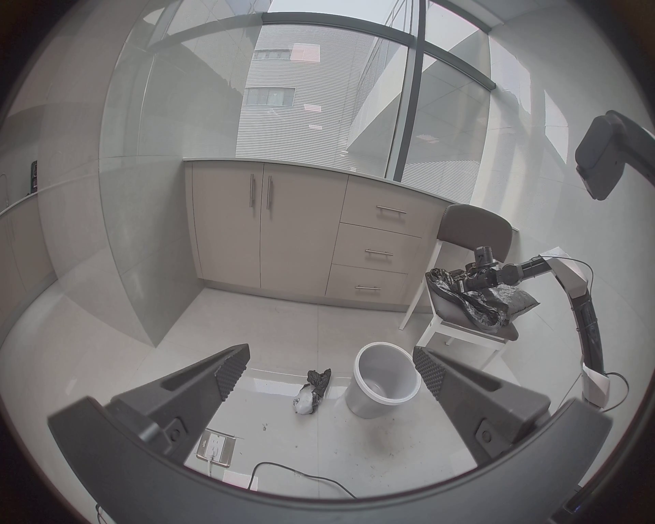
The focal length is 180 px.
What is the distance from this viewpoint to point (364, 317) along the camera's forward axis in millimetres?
1082

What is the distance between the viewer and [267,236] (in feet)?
2.75

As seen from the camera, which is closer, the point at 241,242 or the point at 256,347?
the point at 256,347

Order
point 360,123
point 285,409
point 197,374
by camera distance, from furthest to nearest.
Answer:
point 360,123, point 285,409, point 197,374

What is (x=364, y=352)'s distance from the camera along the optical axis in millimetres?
570

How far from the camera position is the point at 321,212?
79.2 cm

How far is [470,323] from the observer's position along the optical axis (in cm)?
46.3

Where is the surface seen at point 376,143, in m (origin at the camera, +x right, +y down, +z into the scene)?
(0.356, -0.865, 1.105)

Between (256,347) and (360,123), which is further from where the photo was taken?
(360,123)

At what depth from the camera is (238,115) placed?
0.95m

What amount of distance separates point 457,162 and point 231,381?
175.5 cm

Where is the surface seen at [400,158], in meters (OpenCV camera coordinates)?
(0.501, -0.707, 1.041)

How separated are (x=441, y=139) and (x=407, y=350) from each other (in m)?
1.50

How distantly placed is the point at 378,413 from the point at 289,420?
31.9 centimetres

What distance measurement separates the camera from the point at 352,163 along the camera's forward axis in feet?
3.81

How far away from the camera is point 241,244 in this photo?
848 millimetres

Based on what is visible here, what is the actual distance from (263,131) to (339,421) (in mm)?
1686

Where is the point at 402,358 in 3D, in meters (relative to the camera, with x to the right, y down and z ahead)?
(0.278, 0.354, 0.576)

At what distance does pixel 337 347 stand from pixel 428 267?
0.61m

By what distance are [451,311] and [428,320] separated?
0.75 meters

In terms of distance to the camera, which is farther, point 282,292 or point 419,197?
point 282,292

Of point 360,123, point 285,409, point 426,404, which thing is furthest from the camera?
point 360,123

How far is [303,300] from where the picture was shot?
1097 mm
